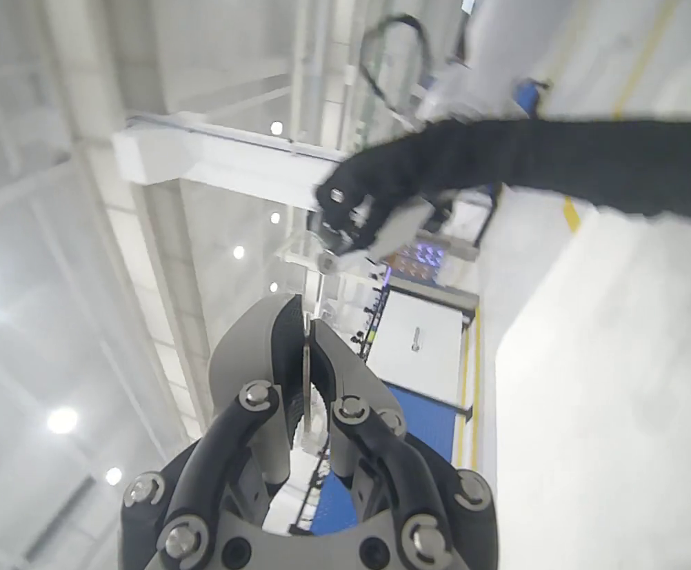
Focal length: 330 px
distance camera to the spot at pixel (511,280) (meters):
3.13
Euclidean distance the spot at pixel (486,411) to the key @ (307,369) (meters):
2.97
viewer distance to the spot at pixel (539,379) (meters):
0.57
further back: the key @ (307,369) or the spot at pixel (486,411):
spot at pixel (486,411)
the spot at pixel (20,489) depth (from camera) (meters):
3.08
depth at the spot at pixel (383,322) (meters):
3.56
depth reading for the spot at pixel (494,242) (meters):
4.01
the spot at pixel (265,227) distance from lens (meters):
6.01
